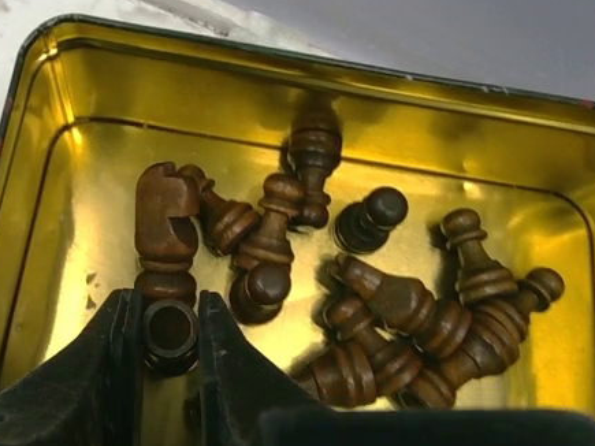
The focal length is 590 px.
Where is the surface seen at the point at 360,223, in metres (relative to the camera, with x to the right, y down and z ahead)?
(0.017, 0.000, 0.171)

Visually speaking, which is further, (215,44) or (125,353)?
(215,44)

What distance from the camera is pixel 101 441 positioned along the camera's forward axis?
2.81 inches

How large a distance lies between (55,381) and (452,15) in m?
0.172

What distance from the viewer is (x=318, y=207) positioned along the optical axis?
172 mm

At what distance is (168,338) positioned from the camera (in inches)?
5.23

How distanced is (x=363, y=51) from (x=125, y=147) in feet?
0.297

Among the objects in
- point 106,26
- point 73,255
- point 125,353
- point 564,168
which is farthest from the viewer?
point 564,168

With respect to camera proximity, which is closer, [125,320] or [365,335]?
[125,320]

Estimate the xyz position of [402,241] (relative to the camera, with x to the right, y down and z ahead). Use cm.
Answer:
(3.1, 0.6, 18.9)

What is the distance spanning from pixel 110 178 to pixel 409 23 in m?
0.111

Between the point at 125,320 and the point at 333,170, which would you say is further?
the point at 333,170

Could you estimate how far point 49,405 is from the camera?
0.240 feet

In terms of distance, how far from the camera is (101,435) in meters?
0.072

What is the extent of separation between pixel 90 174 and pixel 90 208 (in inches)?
0.42

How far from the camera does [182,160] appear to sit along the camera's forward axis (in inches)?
7.03

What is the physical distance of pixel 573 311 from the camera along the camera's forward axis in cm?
19.4

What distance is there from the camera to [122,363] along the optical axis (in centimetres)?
9.5

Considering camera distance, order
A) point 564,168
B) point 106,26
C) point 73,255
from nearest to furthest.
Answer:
point 106,26 → point 73,255 → point 564,168

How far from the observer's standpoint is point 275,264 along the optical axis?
0.160 m

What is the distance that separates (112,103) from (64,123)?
1.7cm

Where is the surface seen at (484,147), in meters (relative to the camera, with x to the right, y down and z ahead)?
(0.052, -0.022, 0.181)

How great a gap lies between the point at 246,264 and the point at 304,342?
30 millimetres
